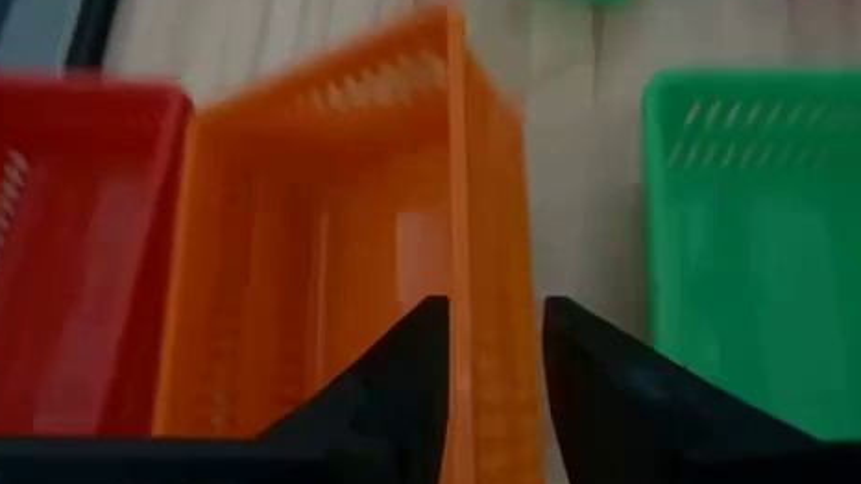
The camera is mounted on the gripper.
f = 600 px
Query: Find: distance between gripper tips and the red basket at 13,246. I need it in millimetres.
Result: That's about 251 millimetres.
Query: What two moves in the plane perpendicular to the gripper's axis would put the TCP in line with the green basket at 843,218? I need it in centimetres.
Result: Go 14.6 centimetres to the right and 2.3 centimetres down.
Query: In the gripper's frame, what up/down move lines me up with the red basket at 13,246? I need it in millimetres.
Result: For the arm to point straight at the red basket at 13,246, its up/down shift in the tool frame is 42 millimetres down.
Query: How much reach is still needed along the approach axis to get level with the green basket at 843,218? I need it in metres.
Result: 0.127 metres in the pointing direction.
